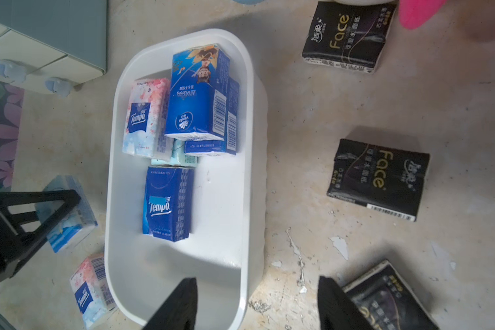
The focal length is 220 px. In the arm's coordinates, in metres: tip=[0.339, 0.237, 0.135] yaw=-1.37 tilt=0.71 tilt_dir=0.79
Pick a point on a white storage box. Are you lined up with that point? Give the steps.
White storage box: at (222, 211)
Where the gripper would land, going straight down: (304, 239)
Offset right in the image ≈ -0.088 m
Offset up in the image ≈ 0.020 m
Image right, in the arm's axes = (cos(yaw), sin(yaw)) = (cos(-1.37), sin(-1.37)) = (0.199, -0.980)
Image up, in the arm's axes = (-sin(yaw), cos(yaw)) = (0.980, 0.199)
Move = offset right · image right + offset up · image up = -0.088 · (0.199, -0.980) + 0.020 · (0.980, 0.199) = (0.002, 0.090) m
Goal = tip + move = (0.339, 0.237) + (0.002, 0.090) = (0.341, 0.327) m
Distance to move = √(0.002² + 0.090²) = 0.090 m
Lined up (within 0.02 m)? 0.090 ≥ 0.02, so no
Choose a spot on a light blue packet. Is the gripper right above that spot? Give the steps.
Light blue packet: at (70, 219)
Where the gripper would land, going straight down: (304, 239)
Offset right in the image ≈ -0.253 m
Offset up in the image ≈ 0.009 m
Image right, in the arm's axes = (cos(yaw), sin(yaw)) = (cos(-1.37), sin(-1.37)) = (0.199, -0.980)
Image up, in the arm's axes = (-sin(yaw), cos(yaw)) = (0.980, 0.199)
Move = offset right · image right + offset up · image up = -0.253 · (0.199, -0.980) + 0.009 · (0.980, 0.199) = (-0.042, 0.250) m
Goal = tip + move = (0.339, 0.237) + (-0.042, 0.250) = (0.297, 0.487) m
Distance to move = √((-0.042)² + 0.250²) = 0.254 m
Lined up (within 0.02 m)? 0.254 ≥ 0.02, so no
